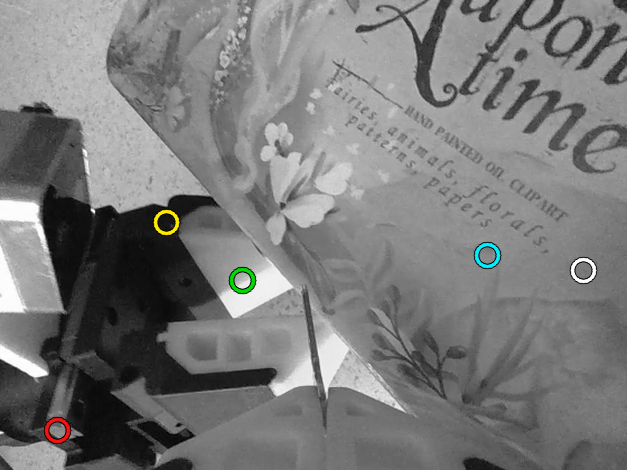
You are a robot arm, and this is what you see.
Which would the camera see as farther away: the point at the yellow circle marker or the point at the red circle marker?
the point at the yellow circle marker
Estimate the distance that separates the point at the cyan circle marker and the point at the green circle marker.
0.116 m
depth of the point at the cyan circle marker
0.098 m
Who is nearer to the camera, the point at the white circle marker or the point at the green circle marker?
the point at the white circle marker
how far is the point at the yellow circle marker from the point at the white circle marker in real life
0.144 m
